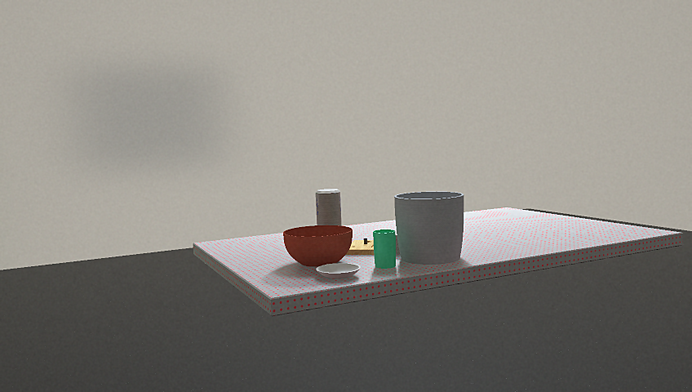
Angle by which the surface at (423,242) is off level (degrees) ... 84°
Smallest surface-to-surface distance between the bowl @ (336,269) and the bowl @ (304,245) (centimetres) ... 2.8 centimeters
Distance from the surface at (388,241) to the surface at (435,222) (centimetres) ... 9.5 centimeters
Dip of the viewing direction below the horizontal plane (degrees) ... 6°
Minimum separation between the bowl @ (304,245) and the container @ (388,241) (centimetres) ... 4.9 centimeters
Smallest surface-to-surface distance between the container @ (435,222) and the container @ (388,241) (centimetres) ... 2.1 centimeters
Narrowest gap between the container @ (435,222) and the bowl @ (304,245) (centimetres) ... 8.6 centimeters
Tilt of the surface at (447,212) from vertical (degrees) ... 1°
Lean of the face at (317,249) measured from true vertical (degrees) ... 14°
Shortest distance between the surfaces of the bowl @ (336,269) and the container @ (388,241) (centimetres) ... 4.9 centimeters
